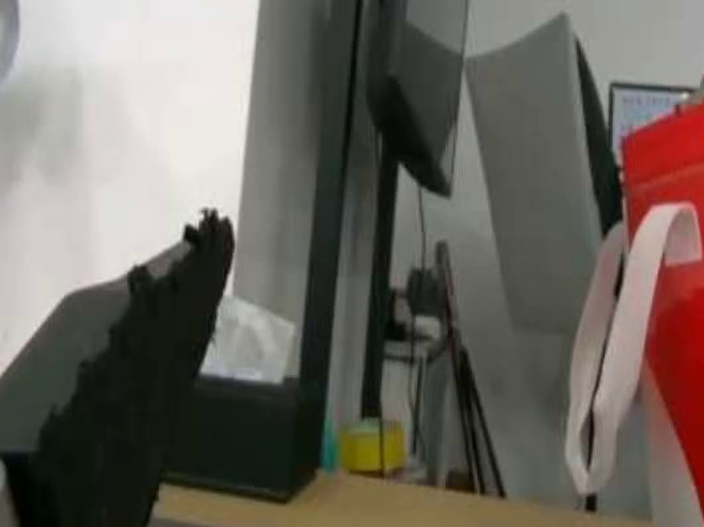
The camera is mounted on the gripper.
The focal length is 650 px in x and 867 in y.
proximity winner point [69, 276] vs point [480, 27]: Point [69, 276].
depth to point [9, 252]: 1035 mm.
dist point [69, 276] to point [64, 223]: 59 mm.
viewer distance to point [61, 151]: 1015 mm.
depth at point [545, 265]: 1983 mm.
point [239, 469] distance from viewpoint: 749 mm.
